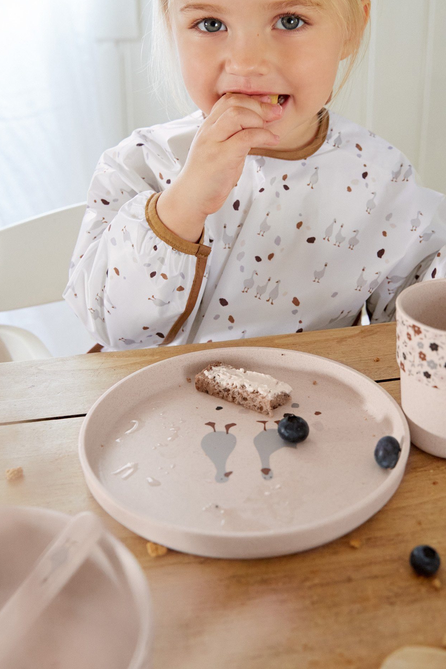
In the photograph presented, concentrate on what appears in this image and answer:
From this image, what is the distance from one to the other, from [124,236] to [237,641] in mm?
549

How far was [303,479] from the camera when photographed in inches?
19.6

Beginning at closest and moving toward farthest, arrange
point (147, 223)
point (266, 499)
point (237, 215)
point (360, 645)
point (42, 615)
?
1. point (42, 615)
2. point (360, 645)
3. point (266, 499)
4. point (147, 223)
5. point (237, 215)

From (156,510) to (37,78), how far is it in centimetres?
130

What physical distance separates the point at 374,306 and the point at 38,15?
997 millimetres

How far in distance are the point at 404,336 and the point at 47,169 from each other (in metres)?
1.28

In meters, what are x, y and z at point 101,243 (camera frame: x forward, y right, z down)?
(0.88, -0.15, -0.12)

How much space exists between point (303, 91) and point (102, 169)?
1.00 ft

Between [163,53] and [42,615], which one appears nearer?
[42,615]

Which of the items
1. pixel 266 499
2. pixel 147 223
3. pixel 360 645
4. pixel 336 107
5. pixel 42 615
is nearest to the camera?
pixel 42 615

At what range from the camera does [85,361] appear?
70 centimetres

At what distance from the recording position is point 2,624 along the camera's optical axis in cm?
28

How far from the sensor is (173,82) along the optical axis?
102cm

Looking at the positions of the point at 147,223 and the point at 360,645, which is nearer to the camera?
the point at 360,645

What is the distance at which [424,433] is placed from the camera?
0.52m

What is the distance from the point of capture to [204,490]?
0.49 m

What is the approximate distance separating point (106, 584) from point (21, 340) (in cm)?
79

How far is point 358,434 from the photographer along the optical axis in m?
0.55

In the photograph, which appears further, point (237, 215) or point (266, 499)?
point (237, 215)

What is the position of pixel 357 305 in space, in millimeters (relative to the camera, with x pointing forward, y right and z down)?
(989, 194, -42)

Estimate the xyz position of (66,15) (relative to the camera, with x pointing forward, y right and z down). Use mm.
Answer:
(1470, -343, -696)

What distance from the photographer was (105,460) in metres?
0.53

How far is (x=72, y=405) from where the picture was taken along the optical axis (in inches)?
24.4
